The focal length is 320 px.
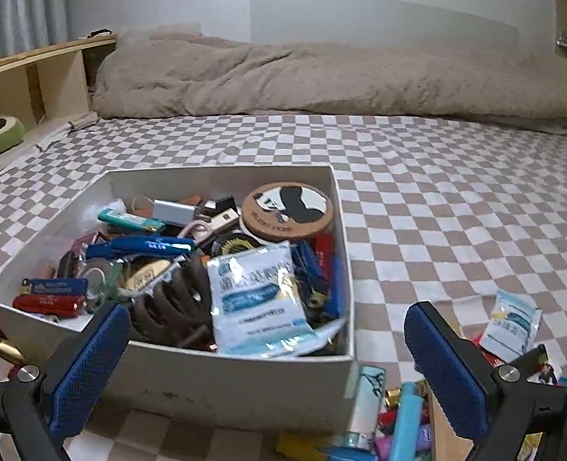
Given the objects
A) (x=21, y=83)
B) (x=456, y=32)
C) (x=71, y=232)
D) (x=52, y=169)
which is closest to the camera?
(x=71, y=232)

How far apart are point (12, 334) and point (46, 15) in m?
1.44

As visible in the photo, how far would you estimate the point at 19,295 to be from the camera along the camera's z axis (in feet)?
0.72

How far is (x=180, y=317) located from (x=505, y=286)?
0.37 meters

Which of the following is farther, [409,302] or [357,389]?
[409,302]

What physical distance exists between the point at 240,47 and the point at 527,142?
3.223 feet

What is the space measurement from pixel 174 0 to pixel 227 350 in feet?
4.44

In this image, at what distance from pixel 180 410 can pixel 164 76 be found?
39.57 inches

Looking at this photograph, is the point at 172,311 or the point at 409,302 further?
the point at 409,302

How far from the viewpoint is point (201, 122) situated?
0.93 m

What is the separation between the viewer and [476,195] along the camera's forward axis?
51.3cm

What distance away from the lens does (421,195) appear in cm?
52.6

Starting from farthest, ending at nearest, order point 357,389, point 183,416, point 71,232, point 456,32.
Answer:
point 456,32 → point 71,232 → point 357,389 → point 183,416

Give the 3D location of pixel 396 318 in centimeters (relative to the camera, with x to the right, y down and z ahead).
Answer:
(11.7, 9.2, 31.4)

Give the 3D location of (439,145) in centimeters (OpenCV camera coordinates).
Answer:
(39.2, -20.7, 72.6)

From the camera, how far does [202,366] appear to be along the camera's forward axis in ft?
0.56

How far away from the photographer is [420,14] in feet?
3.19

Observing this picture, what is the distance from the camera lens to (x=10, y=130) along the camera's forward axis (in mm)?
677

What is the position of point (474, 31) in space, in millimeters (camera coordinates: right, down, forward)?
(788, -783, 966)

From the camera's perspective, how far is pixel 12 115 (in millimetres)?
814

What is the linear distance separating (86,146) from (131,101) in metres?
0.26

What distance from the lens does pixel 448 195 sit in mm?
523
